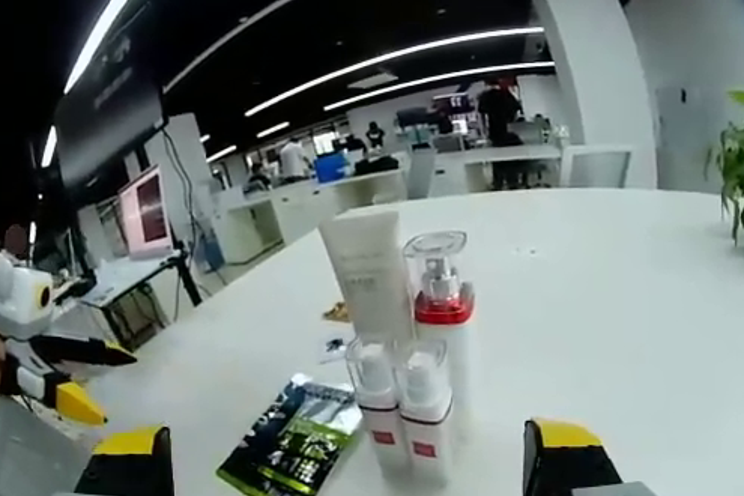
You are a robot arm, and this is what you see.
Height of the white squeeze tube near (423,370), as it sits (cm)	12.3
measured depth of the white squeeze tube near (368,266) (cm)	21.5
